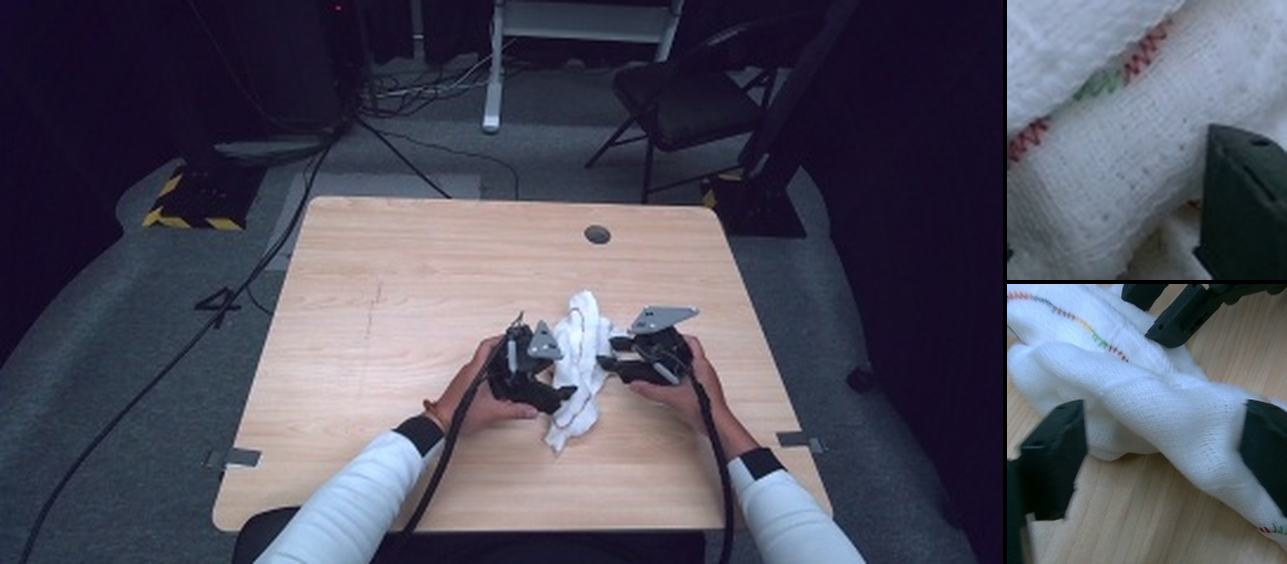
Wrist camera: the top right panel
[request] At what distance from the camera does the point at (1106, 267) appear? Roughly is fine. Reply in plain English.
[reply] 4 inches, roughly.
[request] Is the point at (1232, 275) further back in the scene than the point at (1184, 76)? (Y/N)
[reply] N.
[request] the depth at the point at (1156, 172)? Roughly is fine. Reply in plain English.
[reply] I'd estimate 4 inches.
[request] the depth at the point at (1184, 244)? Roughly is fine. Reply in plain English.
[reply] It's about 4 inches away.
